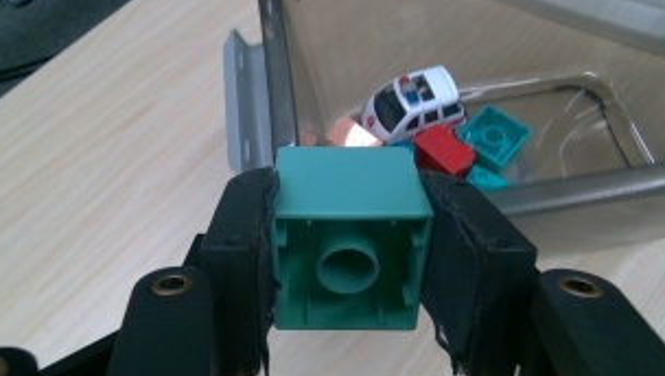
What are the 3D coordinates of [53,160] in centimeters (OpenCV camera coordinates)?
(-21.2, -2.1, 34.7)

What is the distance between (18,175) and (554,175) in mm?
377

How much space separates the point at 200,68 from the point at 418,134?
0.19 meters

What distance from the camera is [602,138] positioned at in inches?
12.32

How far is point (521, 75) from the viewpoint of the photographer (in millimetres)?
342

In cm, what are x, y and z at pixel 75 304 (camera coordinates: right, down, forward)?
(-16.4, 7.5, 29.3)

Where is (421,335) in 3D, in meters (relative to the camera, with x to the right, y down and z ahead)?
(0.049, 0.082, 0.268)

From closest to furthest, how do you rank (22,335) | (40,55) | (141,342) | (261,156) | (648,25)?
1. (141,342)
2. (261,156)
3. (22,335)
4. (648,25)
5. (40,55)

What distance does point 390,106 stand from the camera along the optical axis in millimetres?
299

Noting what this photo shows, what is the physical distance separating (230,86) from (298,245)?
0.469 feet

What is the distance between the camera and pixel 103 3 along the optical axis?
1392 millimetres

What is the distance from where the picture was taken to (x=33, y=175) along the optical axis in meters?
0.34

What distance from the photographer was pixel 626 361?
5.7 centimetres

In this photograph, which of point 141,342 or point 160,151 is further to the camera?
point 160,151

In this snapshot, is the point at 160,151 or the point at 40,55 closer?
the point at 160,151

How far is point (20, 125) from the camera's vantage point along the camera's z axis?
0.37m

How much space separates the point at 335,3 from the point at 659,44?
23.4cm

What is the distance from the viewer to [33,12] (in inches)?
55.30

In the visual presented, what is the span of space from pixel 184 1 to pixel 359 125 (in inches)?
8.53

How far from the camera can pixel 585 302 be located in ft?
0.22

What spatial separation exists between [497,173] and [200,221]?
191mm

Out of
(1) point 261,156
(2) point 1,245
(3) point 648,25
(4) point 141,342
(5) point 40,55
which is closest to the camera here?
(4) point 141,342

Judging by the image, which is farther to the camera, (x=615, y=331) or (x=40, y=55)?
(x=40, y=55)
